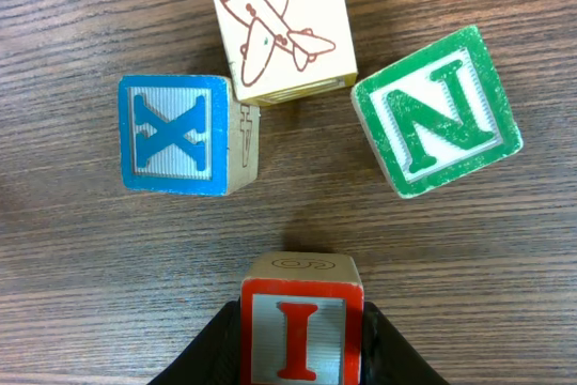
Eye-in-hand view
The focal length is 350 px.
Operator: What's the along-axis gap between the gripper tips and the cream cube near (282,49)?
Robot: About 1.4 cm
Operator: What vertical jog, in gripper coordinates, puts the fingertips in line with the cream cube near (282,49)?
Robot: Up 6.8 cm
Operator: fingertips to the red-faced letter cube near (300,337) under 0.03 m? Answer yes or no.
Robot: Yes
